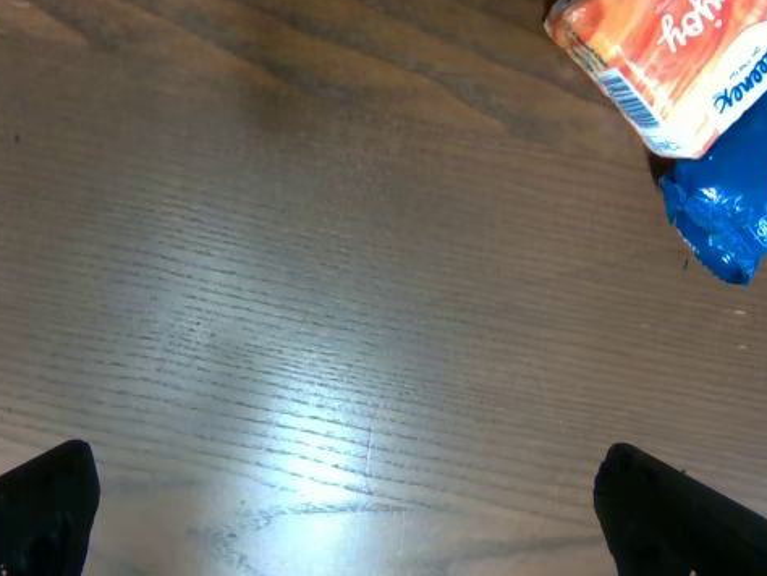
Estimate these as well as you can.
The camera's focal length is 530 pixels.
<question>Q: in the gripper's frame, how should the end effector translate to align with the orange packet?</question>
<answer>4.5 inches to the right, then 2.6 inches up</answer>
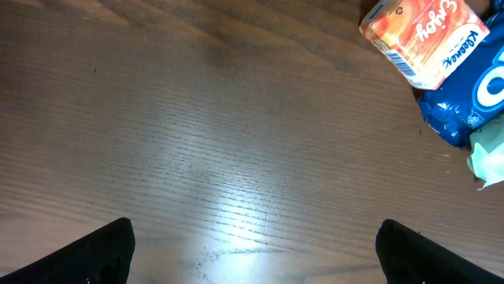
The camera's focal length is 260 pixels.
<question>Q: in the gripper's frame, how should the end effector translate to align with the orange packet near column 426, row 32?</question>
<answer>4.7 inches to the right, then 2.5 inches up</answer>
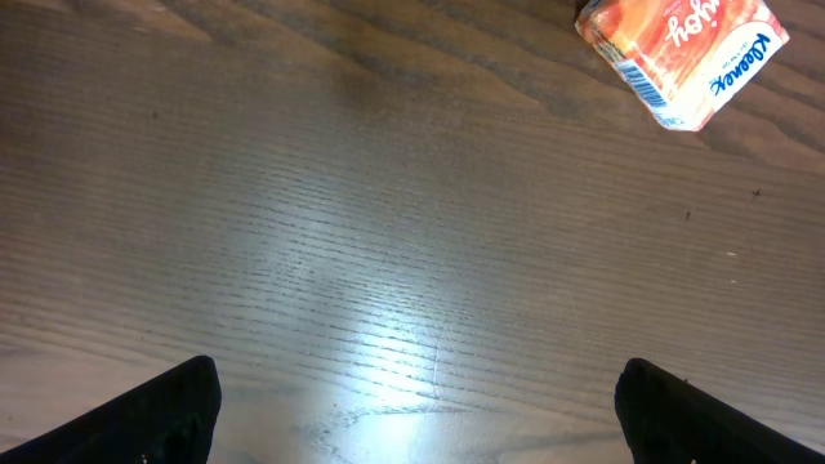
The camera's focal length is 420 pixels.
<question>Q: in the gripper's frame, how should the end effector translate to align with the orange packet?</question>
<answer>4.6 inches to the right, then 2.6 inches up</answer>
